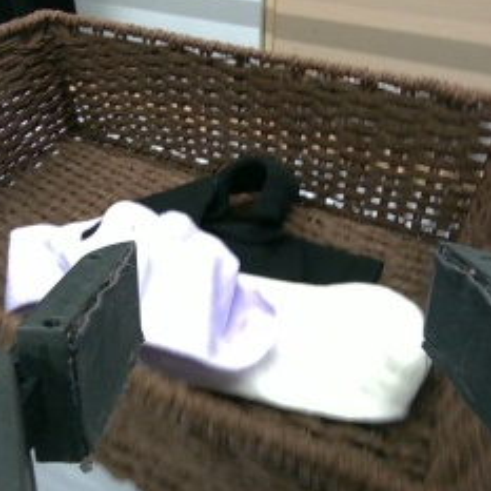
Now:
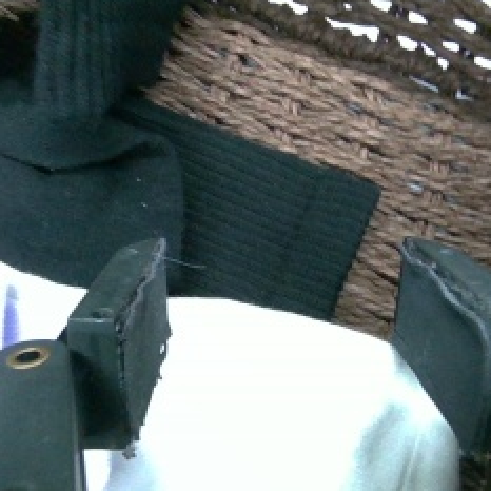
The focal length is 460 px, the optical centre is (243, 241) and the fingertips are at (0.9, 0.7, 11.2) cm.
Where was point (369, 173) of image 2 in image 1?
[379, 260]
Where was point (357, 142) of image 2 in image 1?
[372, 250]
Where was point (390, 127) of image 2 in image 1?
[387, 245]
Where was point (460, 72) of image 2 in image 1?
[416, 228]
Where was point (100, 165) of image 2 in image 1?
[267, 243]
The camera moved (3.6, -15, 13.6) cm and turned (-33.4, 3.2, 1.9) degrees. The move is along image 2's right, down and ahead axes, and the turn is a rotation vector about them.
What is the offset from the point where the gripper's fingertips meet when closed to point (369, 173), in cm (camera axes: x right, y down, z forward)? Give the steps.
Match in image 1: (379, 260)
Lens distortion: small
Corrected for the turn = (379, 260) rotated by (33.4, -3.2, -1.9) degrees = (367, -39)
Parallax in y = -39 - 173 = -212 px
Pixels from centre = -39 - 241 = -280 px
Depth = (focal length * move down - pixels from centre * move ahead) / parallax = (460 * (-15) - (-280) * 13.6) / (-212) = (-6900 - (-3808)) / (-212) = -3092 / (-212) = 14.6 cm
Right of the camera = (x - centre x) * depth / focal length = (369 - 243) * 14.6 / 460 = 4.0 cm
Down from the camera = (y - centre y) * depth / focal length = (173 - 241) * 14.6 / 460 = -2.2 cm
Offset = (right, down, depth) - fingertips = (4.0, -2.2, 14.6) - (0.9, 0.7, 11.2) = (3.1, -2.9, 3.4) cm
Between the fingers? no
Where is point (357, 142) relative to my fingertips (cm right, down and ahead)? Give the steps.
Match in image 1: (372, 250)
Lens distortion: small
Corrected for the turn = (372, 250) rotated by (33.4, -3.2, -1.9) degrees = (360, -52)
Parallax in y = -52 - 142 = -194 px
Pixels from centre = -52 - 241 = -293 px
Depth = (focal length * move down - pixels from centre * move ahead) / parallax = (460 * (-15) - (-293) * 13.6) / (-194) = (-6900 - (-3984.8)) / (-194) = -2915.2 / (-194) = 15.0 cm
Right of the camera = (x - centre x) * depth / focal length = (357 - 243) * 15.0 / 460 = 3.7 cm
Down from the camera = (y - centre y) * depth / focal length = (142 - 241) * 15.0 / 460 = -3.2 cm
Offset = (right, down, depth) - fingertips = (3.7, -3.2, 15.0) - (0.9, 0.7, 11.2) = (2.8, -3.9, 3.8) cm
Between the fingers? no
